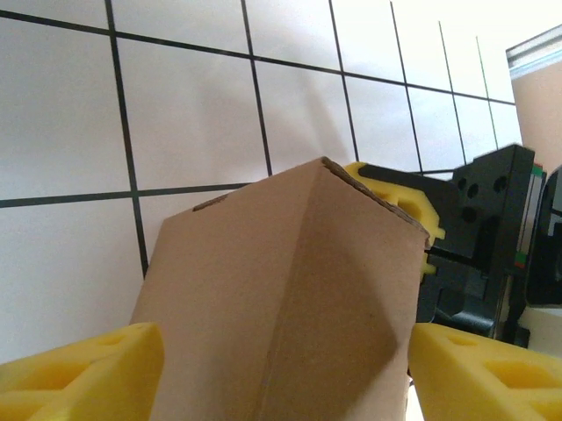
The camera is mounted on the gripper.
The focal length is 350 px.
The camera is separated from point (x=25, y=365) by 68 millimetres.
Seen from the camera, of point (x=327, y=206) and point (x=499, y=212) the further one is point (x=499, y=212).
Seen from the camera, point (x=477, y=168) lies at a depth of 149 millimetres.
